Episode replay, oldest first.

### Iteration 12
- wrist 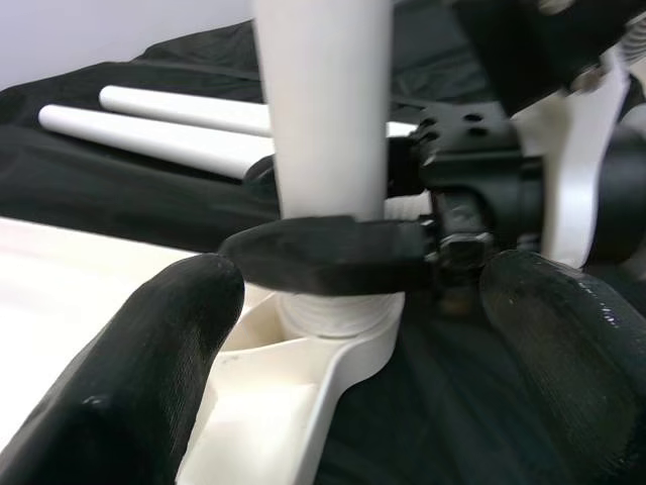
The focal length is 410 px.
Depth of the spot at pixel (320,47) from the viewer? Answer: Roughly 10.6 cm.
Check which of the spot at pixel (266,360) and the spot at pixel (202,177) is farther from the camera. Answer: The spot at pixel (202,177).
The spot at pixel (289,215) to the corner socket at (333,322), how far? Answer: Roughly 4.5 cm.
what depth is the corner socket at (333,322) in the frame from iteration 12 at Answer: Roughly 15.3 cm.

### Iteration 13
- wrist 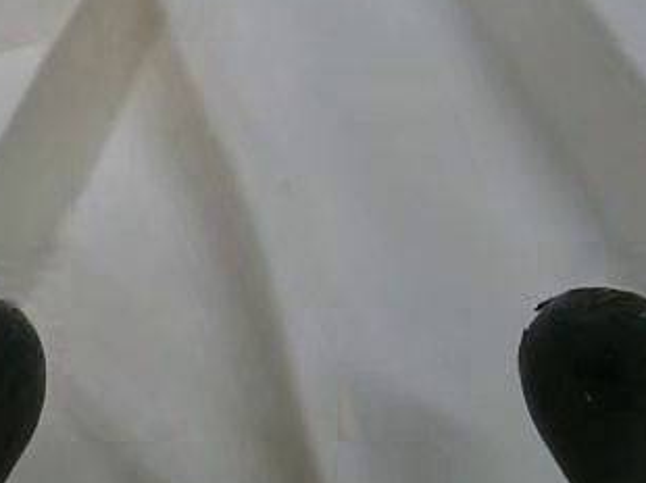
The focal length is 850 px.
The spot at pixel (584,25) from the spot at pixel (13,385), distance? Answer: Roughly 11.8 cm.
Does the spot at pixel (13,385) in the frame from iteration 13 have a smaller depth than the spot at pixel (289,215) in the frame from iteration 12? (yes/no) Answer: Yes.
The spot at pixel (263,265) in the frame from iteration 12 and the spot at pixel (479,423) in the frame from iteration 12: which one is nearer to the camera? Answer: The spot at pixel (263,265) in the frame from iteration 12.
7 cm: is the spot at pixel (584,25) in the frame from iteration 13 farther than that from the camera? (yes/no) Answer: Yes.
